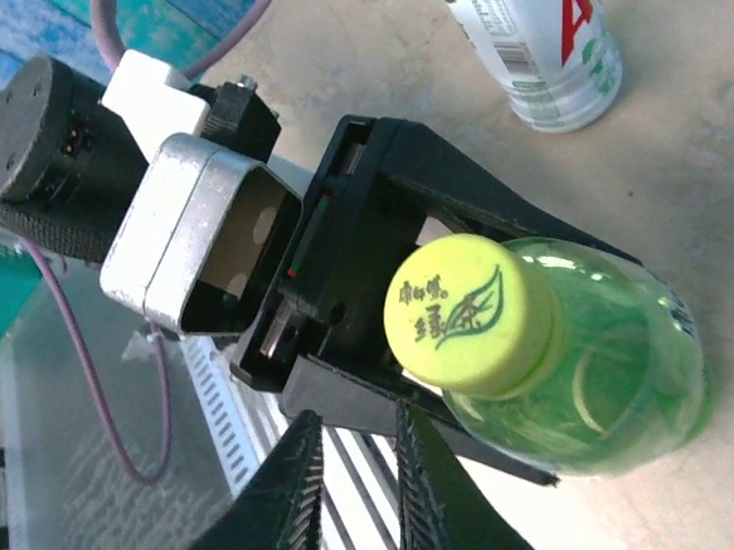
- What is the two-direction offset between the gripper axis and the yellow cap? (in centimetres) Reply in plain English.
- About 2.0 cm to the right and 2.5 cm up.
- How much more forward travel do the fingers need to be level with the white bottle at [531, 22]? (in centimetres) Reply in plain English.
- Approx. 18.9 cm.
- In this wrist-cam shot, is the white bottle at [531, 22] on the left or the right side of the fingers? Reply in plain English.
- My answer: right.
